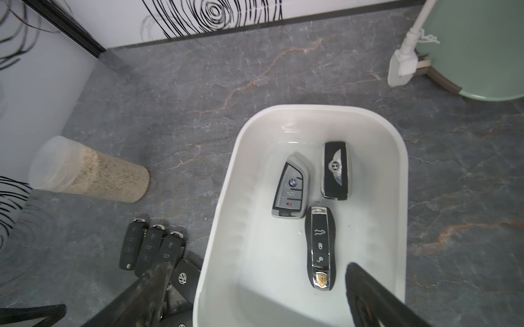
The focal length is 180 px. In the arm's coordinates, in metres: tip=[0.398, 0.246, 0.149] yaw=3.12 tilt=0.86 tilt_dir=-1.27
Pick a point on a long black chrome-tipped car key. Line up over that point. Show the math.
Long black chrome-tipped car key: pixel (321, 245)
Going straight down, the gripper lands at: (296, 247)
Gap right in the picture ≈ 0.028 m
Gap up in the picture ≈ 0.004 m
Picture right, in the arm's axes = (cos(yaw), sin(yaw)) = (cos(3.12), sin(3.12)) = (-1.000, 0.022)
Picture up, in the arm's axes = (-sin(yaw), cos(yaw)) = (-0.022, -1.000)
Move = gap right · picture right + gap up · picture up = 0.028 · (-1.000, 0.022) + 0.004 · (-0.022, -1.000) = (-0.028, -0.003) m
Target = tip + move = (0.398, 0.246) + (-0.028, -0.003) = (0.370, 0.243) m
Distance to move = √((-0.028)² + (-0.003)²) = 0.028 m
Lined up before moving (within 0.02 m)? 0.028 ≥ 0.02, so no
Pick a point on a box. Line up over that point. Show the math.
Box: pixel (226, 198)
Going straight down, the gripper lands at: (296, 247)
Gap right in the picture ≈ -0.066 m
Gap up in the picture ≈ 0.049 m
Picture right, in the arm's axes = (cos(yaw), sin(yaw)) = (cos(3.12), sin(3.12)) = (-1.000, 0.022)
Picture up, in the arm's axes = (-sin(yaw), cos(yaw)) = (-0.022, -1.000)
Move = gap right · picture right + gap up · picture up = -0.066 · (-1.000, 0.022) + 0.049 · (-0.022, -1.000) = (0.065, -0.050) m
Target = tip + move = (0.398, 0.246) + (0.065, -0.050) = (0.463, 0.196) m
Distance to move = √(0.065² + (-0.050)²) = 0.082 m
Lined up before moving (within 0.02 m)? 0.082 ≥ 0.02, so no
